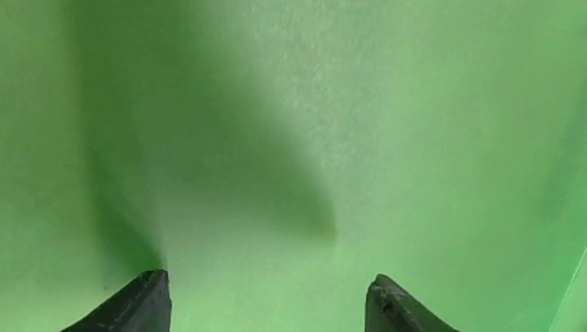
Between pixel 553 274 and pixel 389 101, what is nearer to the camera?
pixel 389 101

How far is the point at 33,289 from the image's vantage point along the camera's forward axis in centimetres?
13.9

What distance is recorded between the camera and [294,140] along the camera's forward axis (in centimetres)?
14.4

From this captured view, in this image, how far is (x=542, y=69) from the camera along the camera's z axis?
0.160m

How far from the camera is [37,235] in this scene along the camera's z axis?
133 millimetres

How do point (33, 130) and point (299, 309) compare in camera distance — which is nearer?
point (33, 130)

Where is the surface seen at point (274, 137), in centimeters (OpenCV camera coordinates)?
(-0.5, -0.6, 14.2)

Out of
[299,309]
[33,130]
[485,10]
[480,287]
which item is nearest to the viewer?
[33,130]

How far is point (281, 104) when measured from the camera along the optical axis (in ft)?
0.454

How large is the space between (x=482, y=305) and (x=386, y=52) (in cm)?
10.3

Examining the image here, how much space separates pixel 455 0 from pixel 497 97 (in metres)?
0.031

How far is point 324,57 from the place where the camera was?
136 millimetres

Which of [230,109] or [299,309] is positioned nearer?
[230,109]

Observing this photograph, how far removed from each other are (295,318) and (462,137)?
6.8 centimetres

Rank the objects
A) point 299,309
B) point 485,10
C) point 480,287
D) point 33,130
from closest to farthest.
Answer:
point 33,130
point 485,10
point 299,309
point 480,287

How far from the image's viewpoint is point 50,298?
0.142m

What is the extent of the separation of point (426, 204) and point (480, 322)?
6.3 centimetres

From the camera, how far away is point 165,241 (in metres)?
0.146

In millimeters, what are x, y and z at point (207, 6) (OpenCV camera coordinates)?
(-17, -31, 122)

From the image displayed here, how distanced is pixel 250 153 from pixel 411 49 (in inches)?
1.71

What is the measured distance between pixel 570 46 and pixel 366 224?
0.068m

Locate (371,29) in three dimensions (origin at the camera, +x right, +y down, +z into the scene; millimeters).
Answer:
(17, -29, 137)

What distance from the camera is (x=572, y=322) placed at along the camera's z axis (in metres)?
0.228
